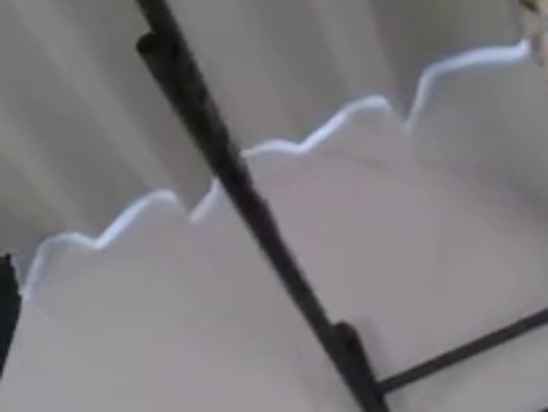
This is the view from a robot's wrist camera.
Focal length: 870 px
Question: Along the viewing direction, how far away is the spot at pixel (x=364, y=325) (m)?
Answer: 1.30

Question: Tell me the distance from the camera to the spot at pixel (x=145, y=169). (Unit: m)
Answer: 1.53

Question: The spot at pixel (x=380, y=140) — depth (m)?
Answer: 1.52

